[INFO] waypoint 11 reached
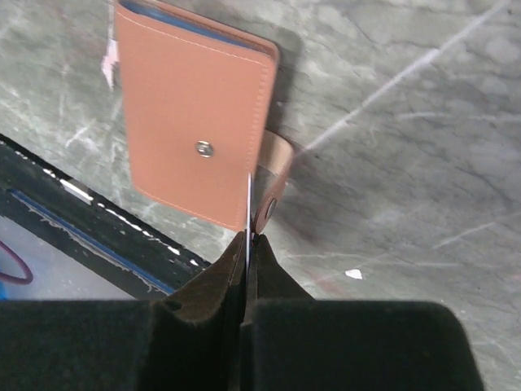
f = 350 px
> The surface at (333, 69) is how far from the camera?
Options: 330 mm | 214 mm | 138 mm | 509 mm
138 mm
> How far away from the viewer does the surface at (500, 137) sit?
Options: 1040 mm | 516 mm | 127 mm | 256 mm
127 mm
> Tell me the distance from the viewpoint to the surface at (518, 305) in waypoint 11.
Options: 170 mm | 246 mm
170 mm
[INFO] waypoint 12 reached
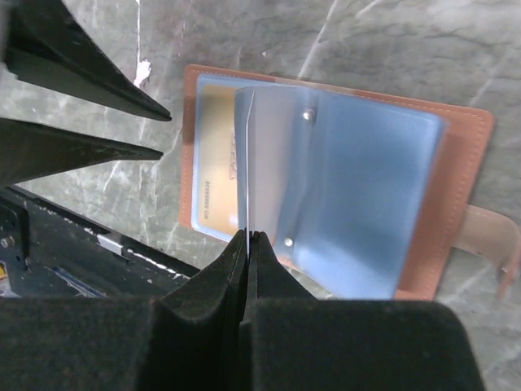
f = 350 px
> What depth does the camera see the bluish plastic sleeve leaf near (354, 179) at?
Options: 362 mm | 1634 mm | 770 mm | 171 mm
171 mm
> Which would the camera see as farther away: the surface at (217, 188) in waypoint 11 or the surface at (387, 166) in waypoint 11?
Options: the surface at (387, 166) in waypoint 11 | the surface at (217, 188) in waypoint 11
the surface at (217, 188) in waypoint 11
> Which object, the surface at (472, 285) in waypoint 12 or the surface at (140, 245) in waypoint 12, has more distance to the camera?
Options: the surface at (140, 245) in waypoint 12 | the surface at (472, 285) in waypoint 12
the surface at (140, 245) in waypoint 12
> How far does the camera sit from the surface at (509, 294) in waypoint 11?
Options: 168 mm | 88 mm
168 mm
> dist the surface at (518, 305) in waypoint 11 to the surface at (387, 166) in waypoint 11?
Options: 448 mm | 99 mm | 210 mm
99 mm
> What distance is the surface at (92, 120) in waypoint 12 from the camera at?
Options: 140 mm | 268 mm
268 mm
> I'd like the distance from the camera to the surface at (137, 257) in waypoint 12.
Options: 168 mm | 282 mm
282 mm
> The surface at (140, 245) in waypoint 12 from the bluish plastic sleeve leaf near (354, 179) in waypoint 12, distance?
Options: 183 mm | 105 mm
183 mm
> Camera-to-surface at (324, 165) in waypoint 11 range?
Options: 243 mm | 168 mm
168 mm
